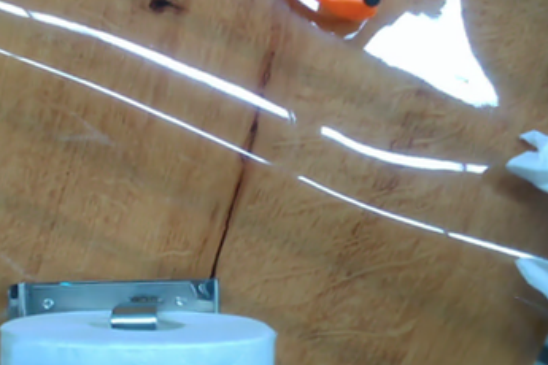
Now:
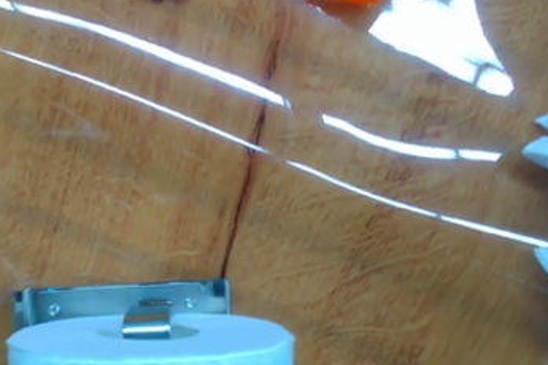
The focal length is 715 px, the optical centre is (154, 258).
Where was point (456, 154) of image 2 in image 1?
[442, 166]
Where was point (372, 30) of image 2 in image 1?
[366, 46]
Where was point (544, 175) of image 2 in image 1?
[527, 188]
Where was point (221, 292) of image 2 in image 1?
[210, 292]
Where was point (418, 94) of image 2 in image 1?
[407, 108]
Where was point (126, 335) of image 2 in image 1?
[114, 325]
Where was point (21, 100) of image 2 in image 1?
[23, 101]
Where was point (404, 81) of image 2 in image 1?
[393, 95]
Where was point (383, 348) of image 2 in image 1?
[367, 352]
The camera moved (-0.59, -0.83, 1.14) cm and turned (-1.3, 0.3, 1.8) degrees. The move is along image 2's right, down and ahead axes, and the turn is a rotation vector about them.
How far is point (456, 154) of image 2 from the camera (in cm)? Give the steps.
In image 1: (442, 166)
Lens distortion: small
Without the rotation = (442, 166) rotated by (1.3, -0.3, -1.8) degrees = (435, 141)
Parallax in x = 435 - 456 = -21 px
Pixels from centre = 435 - 154 = 281 px
Depth = (focal length · move right - pixels from centre · move ahead) / parallax = (715 · (-0.59) - 281 · 1.14) / (-21) = (-421.85 - 320.34) / (-21) = -742.19 / (-21) = 35.3 cm
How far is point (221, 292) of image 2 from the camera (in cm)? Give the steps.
In image 1: (210, 292)
Lens distortion: small
Without the rotation = (210, 292) rotated by (1.3, -0.3, -1.8) degrees = (207, 274)
Parallax in y = 274 - 292 = -18 px
Pixels from centre = 274 - 258 = 16 px
Depth = (focal length · move down - pixels from centre · move ahead) / parallax = (715 · (-0.83) - 16 · 1.14) / (-18) = (-593.45 - 18.24) / (-18) = -611.69 / (-18) = 34.0 cm
